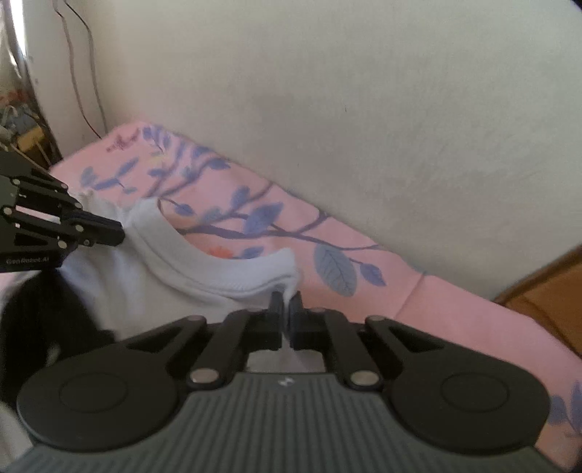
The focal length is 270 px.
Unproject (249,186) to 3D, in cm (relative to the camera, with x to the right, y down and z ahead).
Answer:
(-3.3, -5.2, 25.1)

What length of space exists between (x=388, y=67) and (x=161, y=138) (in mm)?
319

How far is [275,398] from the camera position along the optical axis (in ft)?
0.165

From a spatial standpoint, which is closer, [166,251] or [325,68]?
[325,68]

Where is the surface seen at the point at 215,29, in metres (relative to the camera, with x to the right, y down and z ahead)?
(-0.055, -0.174, 0.162)

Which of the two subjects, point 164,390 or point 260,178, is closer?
point 164,390

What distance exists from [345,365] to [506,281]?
0.140m

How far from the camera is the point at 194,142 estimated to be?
0.904 feet

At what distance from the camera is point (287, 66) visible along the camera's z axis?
0.149 meters

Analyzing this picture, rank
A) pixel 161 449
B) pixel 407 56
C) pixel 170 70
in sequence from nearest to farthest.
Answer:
pixel 161 449
pixel 407 56
pixel 170 70

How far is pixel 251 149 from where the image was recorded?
0.728 feet

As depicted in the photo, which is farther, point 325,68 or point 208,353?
point 325,68

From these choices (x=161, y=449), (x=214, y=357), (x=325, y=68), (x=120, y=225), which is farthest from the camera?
(x=120, y=225)

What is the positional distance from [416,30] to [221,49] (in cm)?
15.4

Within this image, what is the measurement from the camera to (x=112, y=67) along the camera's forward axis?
0.317 m

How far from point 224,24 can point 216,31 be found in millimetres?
13

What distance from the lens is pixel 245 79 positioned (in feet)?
0.585

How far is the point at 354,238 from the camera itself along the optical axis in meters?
0.199

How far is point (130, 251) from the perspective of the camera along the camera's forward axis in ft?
0.573

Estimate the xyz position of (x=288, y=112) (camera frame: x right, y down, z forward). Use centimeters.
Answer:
(0.4, -9.1, 17.3)

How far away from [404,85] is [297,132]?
86 millimetres

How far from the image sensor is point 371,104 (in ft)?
0.428

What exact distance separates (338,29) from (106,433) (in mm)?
186
